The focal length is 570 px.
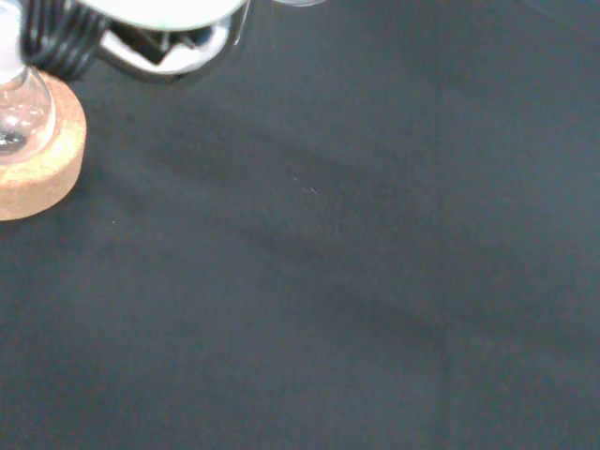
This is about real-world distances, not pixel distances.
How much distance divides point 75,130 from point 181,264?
0.08 metres

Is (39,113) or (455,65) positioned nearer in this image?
(39,113)

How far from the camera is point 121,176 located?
1.017 ft

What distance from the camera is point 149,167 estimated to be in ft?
1.05

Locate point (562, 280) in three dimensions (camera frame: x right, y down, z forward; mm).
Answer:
(190, 40, 423)

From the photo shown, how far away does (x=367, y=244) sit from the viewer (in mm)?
361

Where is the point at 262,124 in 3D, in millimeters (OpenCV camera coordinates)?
(-26, -66, 372)

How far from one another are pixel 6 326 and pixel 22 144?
0.08 m

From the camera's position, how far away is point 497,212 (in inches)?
16.92

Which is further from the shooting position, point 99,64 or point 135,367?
point 99,64

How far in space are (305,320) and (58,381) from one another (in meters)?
0.13

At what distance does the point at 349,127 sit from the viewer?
0.41 metres

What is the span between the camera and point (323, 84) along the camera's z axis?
1.367 feet

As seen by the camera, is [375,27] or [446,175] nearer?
[446,175]

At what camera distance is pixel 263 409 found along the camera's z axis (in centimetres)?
28.1

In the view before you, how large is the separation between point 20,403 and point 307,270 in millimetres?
159

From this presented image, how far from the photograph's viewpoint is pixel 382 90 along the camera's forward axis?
1.451ft
